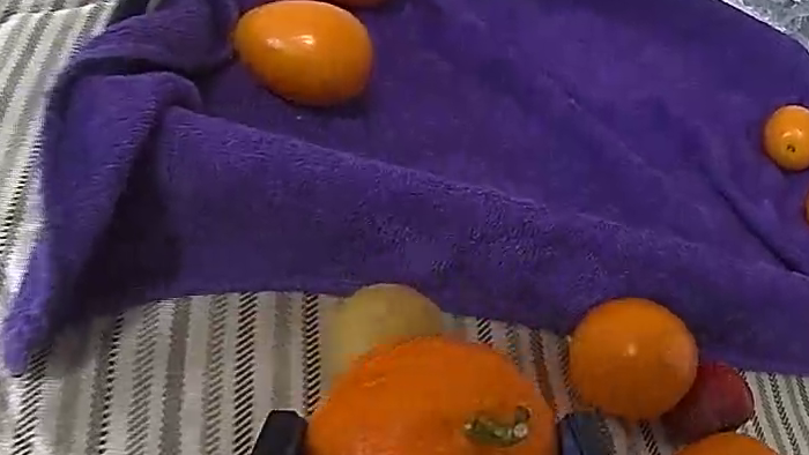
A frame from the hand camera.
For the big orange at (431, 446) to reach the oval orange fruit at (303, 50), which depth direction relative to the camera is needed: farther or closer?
farther
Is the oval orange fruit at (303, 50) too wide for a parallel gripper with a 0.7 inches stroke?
yes
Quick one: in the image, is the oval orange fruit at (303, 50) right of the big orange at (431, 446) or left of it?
left
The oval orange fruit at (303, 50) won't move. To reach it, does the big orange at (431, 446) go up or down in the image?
up
